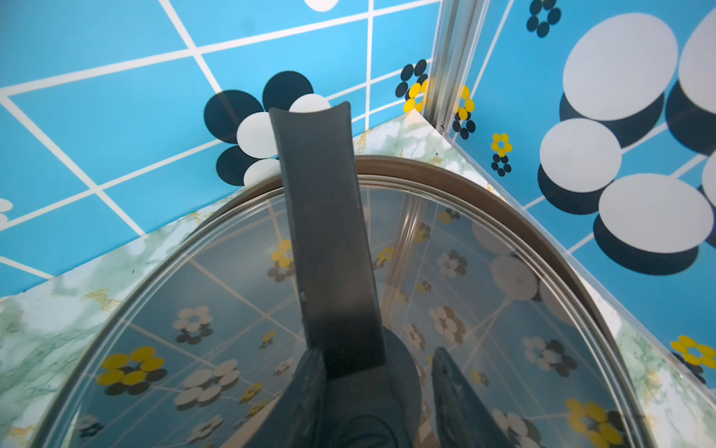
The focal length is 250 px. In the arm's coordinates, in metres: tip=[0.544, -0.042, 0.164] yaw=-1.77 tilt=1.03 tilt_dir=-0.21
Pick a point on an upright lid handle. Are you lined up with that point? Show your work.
Upright lid handle: pixel (322, 232)
Going straight down, the gripper lands at: (373, 361)
Error right in the image ≈ -0.021 m
Error up in the image ≈ 0.041 m
Image right, in the arm's axes = (cos(yaw), sin(yaw)) = (cos(-1.77), sin(-1.77)) = (-0.198, -0.980)
Image up, in the arm's axes = (-sin(yaw), cos(yaw)) = (0.980, -0.198)
Move = error right × image right + error up × image up = -0.021 × (-0.198, -0.980) + 0.041 × (0.980, -0.198) = (0.044, 0.012) m
Target = tip + move = (0.544, -0.042) + (0.044, 0.012) = (0.588, -0.030) m
Length of the move = √(0.044² + 0.012²) = 0.046 m
Lined up (within 0.02 m)? 0.046 ≥ 0.02, so no
